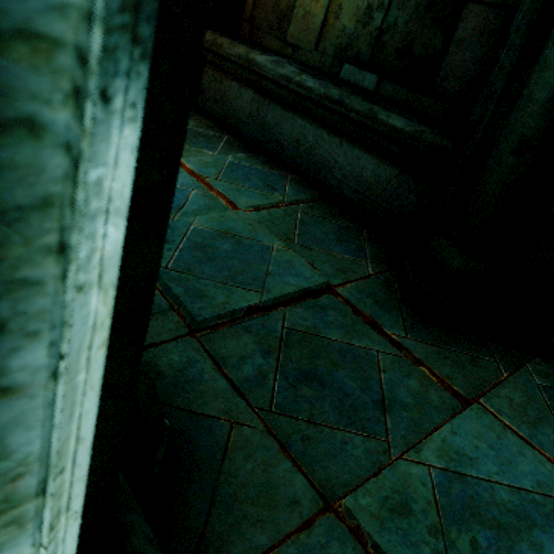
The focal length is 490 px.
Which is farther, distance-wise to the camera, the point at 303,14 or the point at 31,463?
the point at 303,14

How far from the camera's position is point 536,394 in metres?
2.68

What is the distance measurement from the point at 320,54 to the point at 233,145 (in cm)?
120

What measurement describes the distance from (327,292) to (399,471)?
114cm

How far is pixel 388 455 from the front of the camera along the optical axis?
217cm

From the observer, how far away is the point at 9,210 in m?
0.23

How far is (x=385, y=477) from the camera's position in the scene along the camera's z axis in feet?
6.57

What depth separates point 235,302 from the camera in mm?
2559

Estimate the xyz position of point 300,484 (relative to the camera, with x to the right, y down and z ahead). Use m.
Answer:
(0.07, 0.72, 1.91)

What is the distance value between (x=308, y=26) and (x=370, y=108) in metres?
1.46

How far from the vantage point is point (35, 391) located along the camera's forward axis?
0.32 m

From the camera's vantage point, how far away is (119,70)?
0.91 feet

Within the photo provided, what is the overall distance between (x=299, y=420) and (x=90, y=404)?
179 centimetres

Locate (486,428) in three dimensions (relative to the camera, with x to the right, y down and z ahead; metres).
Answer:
(0.89, 0.63, 2.37)

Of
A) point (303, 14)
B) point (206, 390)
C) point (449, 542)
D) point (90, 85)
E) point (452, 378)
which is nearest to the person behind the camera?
point (90, 85)

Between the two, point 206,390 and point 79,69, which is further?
point 206,390

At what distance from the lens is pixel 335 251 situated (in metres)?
3.38

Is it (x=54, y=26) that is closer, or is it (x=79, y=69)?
(x=54, y=26)

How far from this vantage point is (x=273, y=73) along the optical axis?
427 centimetres

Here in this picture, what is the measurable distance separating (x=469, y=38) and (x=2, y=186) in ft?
13.1

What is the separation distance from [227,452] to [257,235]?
157 cm

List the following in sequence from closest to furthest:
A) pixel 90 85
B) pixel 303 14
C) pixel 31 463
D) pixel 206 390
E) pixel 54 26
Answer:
pixel 54 26
pixel 90 85
pixel 31 463
pixel 206 390
pixel 303 14

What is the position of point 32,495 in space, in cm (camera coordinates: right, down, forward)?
(-18, 16, 38)
